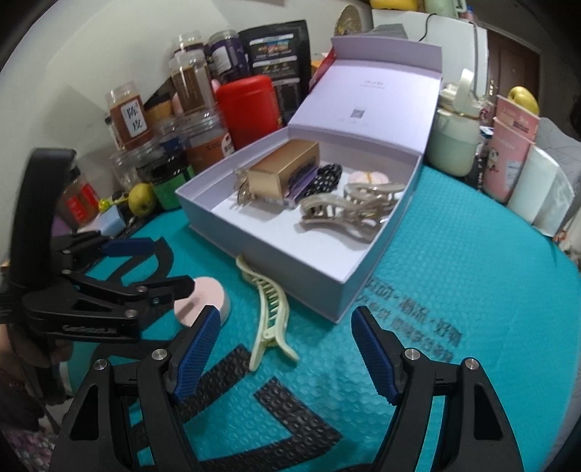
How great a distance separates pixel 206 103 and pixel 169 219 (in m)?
0.190

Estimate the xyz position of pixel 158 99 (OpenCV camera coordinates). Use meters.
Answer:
(-0.237, -0.277, 0.300)

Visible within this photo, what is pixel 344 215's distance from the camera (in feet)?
0.715

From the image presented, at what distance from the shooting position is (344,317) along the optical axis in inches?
6.87

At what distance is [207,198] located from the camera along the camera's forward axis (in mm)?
281

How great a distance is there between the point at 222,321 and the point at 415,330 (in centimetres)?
16.4

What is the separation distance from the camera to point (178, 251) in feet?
0.840

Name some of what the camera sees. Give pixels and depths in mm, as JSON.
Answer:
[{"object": "hair clip", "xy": [269, 309], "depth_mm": 173}, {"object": "disc", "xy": [207, 294], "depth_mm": 182}, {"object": "box lid", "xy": [367, 94], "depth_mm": 284}, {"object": "pale bottle", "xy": [454, 145], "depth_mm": 254}]

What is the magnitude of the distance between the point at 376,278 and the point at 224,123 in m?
0.312

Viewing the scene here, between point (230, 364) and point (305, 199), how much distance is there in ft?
0.577

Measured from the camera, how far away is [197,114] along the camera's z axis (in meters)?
0.282

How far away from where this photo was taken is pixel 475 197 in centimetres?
23.6

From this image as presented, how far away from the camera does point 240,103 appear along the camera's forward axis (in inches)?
11.70

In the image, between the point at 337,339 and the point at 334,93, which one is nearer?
the point at 337,339

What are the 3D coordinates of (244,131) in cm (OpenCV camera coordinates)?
(-6.8, -19.2, 33.2)

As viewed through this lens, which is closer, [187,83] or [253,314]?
[253,314]

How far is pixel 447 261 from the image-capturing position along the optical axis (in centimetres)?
18.9

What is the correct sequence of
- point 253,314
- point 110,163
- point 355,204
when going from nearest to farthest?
point 253,314
point 355,204
point 110,163
